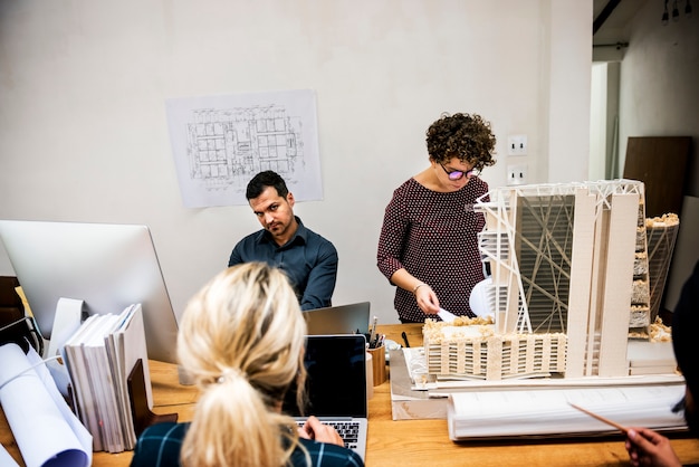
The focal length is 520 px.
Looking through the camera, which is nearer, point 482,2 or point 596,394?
point 596,394

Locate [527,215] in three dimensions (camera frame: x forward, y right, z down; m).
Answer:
(1.31, 0.45, -0.05)

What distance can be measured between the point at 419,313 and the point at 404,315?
9 centimetres

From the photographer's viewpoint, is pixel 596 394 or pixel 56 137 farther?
pixel 56 137

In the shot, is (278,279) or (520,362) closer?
(278,279)

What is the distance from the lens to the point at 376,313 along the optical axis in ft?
10.2

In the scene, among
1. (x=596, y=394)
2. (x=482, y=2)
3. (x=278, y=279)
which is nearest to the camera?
(x=278, y=279)

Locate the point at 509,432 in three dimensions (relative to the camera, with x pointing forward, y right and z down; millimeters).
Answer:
(1216, 375, 466)

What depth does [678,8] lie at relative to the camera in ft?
12.3

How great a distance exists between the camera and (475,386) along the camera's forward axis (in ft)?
4.35

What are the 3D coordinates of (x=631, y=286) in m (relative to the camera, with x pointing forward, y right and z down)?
(1.31, 0.71, 0.13)

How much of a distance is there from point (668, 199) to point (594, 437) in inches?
132

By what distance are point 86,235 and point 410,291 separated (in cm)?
114

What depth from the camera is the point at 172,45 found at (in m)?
2.80

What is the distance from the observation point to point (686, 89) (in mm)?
3748

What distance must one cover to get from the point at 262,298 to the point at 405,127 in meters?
2.17

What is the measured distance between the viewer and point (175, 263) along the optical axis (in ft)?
10.1

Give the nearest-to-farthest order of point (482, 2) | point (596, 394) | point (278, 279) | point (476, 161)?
1. point (278, 279)
2. point (596, 394)
3. point (476, 161)
4. point (482, 2)

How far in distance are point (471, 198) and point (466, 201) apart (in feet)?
0.10

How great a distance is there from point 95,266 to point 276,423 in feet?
2.92

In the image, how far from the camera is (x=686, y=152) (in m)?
3.75

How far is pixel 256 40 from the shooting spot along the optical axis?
9.13 ft

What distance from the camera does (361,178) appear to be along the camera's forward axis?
293 cm
